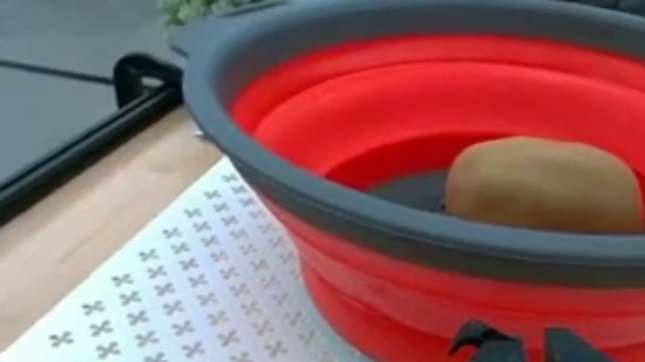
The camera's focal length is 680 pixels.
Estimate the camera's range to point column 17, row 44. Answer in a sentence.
The z-distance from the camera to point column 17, row 44 is 140.8in.
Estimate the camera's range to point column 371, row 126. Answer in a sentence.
The z-distance from the camera to point column 371, row 126 is 11.1in.
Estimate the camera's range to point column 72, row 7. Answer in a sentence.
The z-distance from the camera to point column 72, row 7 is 164.4in.
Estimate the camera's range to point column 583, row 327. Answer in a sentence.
The z-distance from the camera to point column 583, row 327 is 5.8in.
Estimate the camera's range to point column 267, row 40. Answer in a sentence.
The z-distance from the camera to point column 267, row 40 is 9.7in.
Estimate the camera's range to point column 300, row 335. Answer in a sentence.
The z-distance from the camera to point column 300, row 335 is 8.8in.
